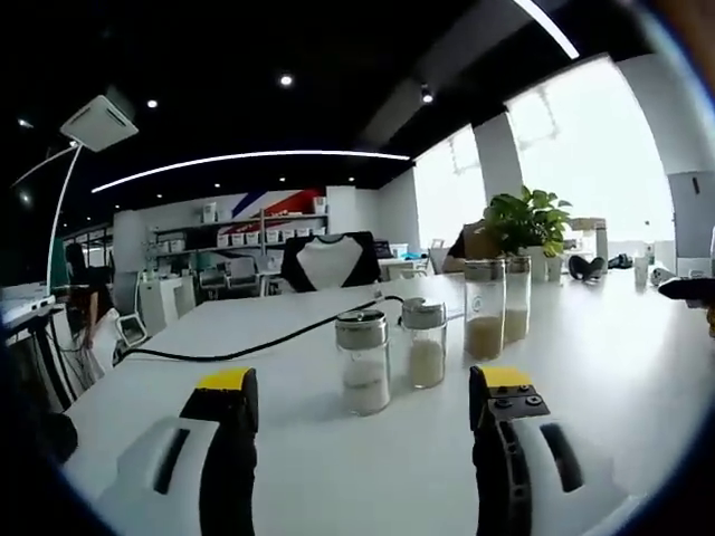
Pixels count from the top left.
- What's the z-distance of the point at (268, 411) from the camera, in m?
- 0.179 m
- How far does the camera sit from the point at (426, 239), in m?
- 4.086 m
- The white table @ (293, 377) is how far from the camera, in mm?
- 249 mm
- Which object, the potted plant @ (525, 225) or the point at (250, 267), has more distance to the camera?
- the point at (250, 267)
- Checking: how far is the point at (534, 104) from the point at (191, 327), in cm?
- 323.6 cm
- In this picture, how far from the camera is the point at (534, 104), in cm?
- 161.4 cm
